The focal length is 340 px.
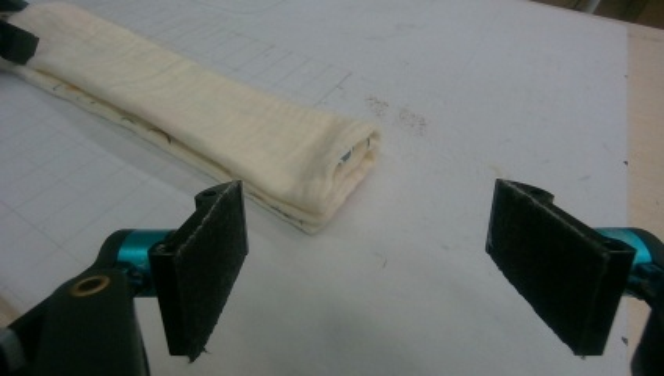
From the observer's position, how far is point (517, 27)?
1.139 feet

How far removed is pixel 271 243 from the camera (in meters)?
0.164

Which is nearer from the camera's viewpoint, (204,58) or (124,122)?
(124,122)

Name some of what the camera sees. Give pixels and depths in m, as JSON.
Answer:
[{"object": "cloth", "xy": [235, 133], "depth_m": 0.191}]

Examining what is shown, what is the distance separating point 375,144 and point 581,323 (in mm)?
133

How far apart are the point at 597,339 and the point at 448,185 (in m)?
0.131

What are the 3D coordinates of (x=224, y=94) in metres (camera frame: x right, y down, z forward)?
(-0.067, -0.059, 0.215)

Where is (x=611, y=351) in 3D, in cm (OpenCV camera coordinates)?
(11.5, 6.8, 13.9)

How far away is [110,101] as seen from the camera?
0.203 m

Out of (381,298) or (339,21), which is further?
(339,21)

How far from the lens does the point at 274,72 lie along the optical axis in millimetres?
267

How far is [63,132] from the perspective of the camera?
0.691 ft

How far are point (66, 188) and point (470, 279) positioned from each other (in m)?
0.212

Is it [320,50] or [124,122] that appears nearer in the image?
[124,122]

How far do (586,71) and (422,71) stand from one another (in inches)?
5.79

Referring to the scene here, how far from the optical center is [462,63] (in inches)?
11.43

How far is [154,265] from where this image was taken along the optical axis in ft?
0.215

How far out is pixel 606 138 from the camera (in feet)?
0.757
